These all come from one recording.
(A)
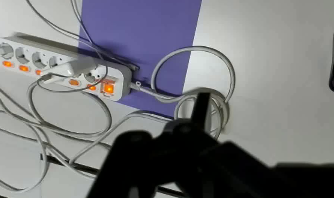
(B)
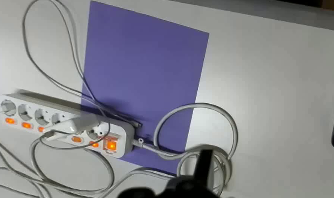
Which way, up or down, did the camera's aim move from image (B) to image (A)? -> Down
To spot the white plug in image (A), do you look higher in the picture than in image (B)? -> Yes
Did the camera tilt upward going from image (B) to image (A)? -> No
